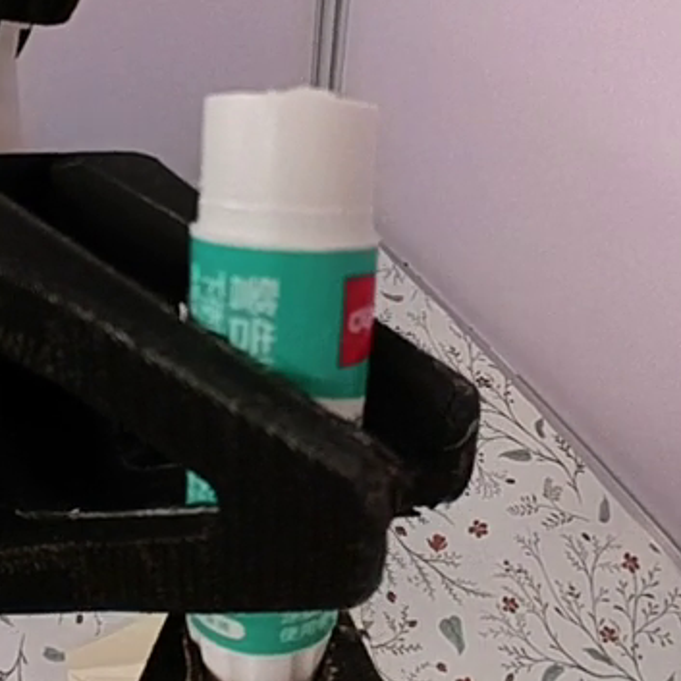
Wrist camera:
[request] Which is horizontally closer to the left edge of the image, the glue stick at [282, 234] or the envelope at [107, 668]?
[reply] the envelope
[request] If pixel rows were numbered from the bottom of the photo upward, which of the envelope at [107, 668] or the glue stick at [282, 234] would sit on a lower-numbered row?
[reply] the envelope
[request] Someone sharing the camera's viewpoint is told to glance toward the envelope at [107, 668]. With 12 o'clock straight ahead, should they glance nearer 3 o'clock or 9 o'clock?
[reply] 9 o'clock
